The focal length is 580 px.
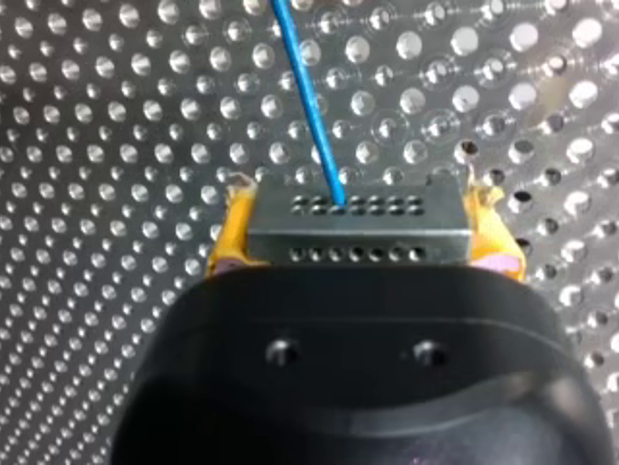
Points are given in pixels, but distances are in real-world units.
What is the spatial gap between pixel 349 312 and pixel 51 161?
10.46 inches

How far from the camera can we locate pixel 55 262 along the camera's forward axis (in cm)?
33.9

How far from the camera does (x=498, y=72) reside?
8.03 inches

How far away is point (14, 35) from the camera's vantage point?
28.0 centimetres

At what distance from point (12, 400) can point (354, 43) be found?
0.360 m

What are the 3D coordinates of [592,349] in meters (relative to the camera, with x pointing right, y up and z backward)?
(0.117, -0.048, -0.234)

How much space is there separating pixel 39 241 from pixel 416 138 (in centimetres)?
22.7

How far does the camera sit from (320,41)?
0.224 meters

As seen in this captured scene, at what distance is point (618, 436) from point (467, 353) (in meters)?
0.218

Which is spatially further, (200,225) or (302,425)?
(200,225)

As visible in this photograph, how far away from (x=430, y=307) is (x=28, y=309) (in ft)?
1.127

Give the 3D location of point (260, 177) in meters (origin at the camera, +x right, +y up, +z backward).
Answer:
(-0.022, 0.024, -0.257)

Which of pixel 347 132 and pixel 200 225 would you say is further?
pixel 200 225

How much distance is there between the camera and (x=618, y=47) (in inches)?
7.35

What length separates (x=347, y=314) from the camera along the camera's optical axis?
84mm

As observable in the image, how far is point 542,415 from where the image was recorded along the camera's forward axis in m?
0.071

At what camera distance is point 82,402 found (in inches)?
15.31

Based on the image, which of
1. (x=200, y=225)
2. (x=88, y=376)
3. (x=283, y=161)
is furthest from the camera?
(x=88, y=376)

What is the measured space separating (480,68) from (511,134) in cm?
2.7

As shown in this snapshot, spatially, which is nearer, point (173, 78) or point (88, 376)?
point (173, 78)

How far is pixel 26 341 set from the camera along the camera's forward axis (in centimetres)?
38.4

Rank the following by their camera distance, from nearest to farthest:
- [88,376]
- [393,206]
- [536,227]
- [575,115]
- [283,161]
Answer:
1. [393,206]
2. [575,115]
3. [536,227]
4. [283,161]
5. [88,376]

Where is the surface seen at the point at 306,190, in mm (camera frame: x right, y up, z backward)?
(-1, 9, -132)
